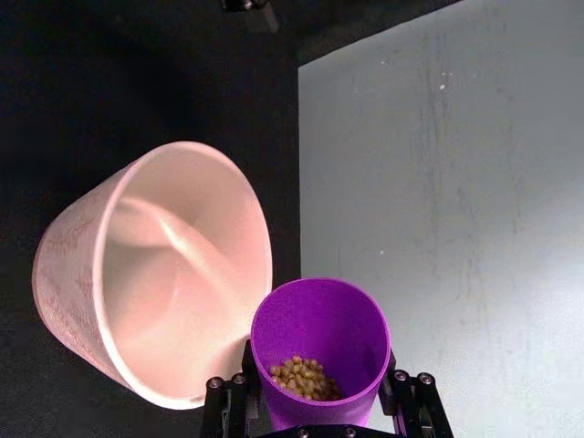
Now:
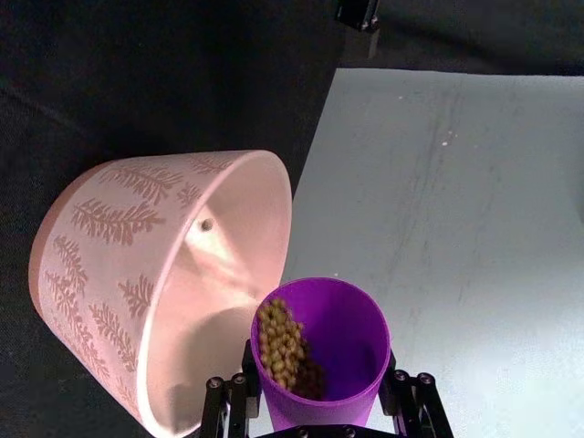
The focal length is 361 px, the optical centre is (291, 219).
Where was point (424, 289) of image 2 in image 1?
[474, 235]
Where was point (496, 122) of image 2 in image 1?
[487, 44]
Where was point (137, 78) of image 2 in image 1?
[78, 132]
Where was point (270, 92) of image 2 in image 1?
[227, 104]
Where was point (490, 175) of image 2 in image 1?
[500, 98]
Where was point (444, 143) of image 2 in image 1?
[442, 86]
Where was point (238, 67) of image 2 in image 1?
[180, 92]
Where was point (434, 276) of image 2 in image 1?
[480, 218]
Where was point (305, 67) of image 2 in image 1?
[257, 70]
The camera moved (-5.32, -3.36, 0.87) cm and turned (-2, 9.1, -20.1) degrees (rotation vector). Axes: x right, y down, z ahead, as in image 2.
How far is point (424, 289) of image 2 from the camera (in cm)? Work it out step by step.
In image 1: (474, 235)
Lens distortion: small
Without the rotation = (474, 235) rotated by (2, -9.1, 20.1) degrees = (394, 270)
Parallax in x = 394 - 424 = -30 px
Pixels from centre = 394 - 291 = 103 px
Depth = (focal length * move right - pixels from centre * move ahead) / parallax = (361 * (-5.32) - 103 * 0.87) / (-30) = (-1920.52 - 89.61) / (-30) = -2010.13 / (-30) = 67.0 cm
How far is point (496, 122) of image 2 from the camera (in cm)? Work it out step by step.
In image 1: (487, 44)
Lens distortion: small
Without the rotation = (487, 44) rotated by (2, -9.1, 20.1) degrees = (467, 107)
Parallax in x = 467 - 496 = -29 px
Pixels from centre = 467 - 291 = 176 px
Depth = (focal length * move right - pixels from centre * move ahead) / parallax = (361 * (-5.32) - 176 * 0.87) / (-29) = (-1920.52 - 153.12) / (-29) = -2073.64 / (-29) = 71.5 cm
